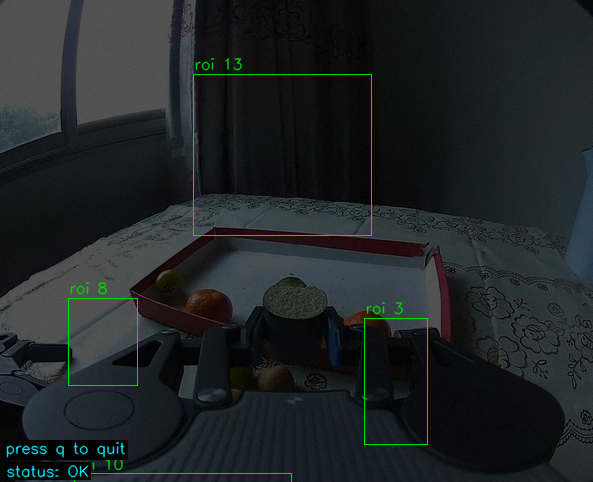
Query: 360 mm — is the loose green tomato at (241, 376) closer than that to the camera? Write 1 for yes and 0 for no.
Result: 1
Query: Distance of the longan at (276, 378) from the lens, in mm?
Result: 178 mm
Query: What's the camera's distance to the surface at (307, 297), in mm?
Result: 125 mm
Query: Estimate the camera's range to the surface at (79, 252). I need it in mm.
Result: 442 mm
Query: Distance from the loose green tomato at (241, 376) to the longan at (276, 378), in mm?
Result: 25 mm
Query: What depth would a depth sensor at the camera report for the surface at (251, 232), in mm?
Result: 398 mm
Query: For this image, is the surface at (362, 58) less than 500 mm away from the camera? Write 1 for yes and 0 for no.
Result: 0
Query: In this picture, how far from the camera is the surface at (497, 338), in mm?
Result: 209 mm
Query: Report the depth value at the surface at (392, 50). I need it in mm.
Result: 972 mm
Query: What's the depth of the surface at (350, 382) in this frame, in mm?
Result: 196 mm
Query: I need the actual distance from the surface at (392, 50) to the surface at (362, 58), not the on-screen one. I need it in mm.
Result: 150 mm
